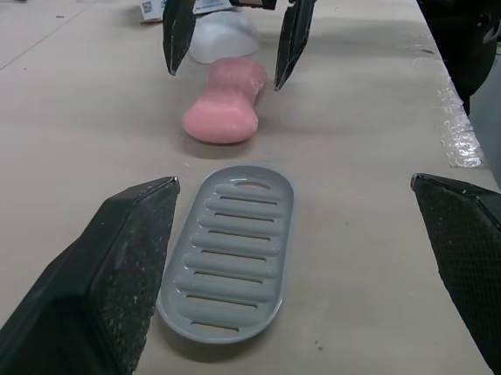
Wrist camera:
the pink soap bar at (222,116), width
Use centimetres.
4.0 centimeters.
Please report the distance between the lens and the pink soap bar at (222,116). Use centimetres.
21.2 centimeters.
